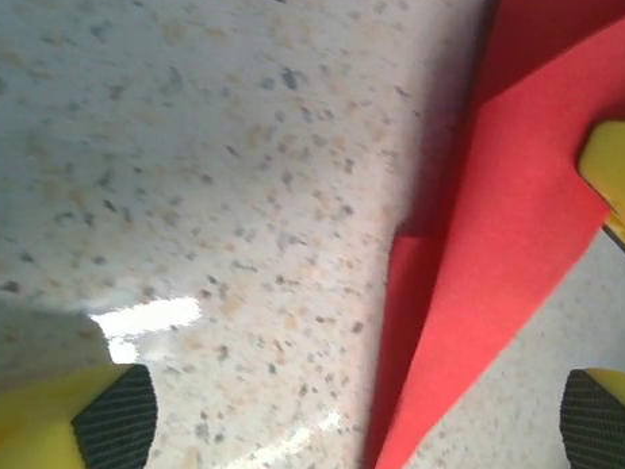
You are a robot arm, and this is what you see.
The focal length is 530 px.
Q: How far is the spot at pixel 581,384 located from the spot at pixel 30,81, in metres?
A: The spot at pixel 581,384 and the spot at pixel 30,81 sit about 0.101 meters from each other.
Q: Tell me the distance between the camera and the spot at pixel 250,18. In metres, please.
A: The estimated depth of the spot at pixel 250,18 from the camera is 0.100 meters.
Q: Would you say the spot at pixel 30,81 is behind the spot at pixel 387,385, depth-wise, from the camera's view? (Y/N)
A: N
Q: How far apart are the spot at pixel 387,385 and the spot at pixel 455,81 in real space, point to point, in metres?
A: A string stretched from the spot at pixel 387,385 to the spot at pixel 455,81 would measure 0.095 meters.
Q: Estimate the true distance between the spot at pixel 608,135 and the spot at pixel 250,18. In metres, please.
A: The actual distance between the spot at pixel 608,135 and the spot at pixel 250,18 is close to 0.097 meters.
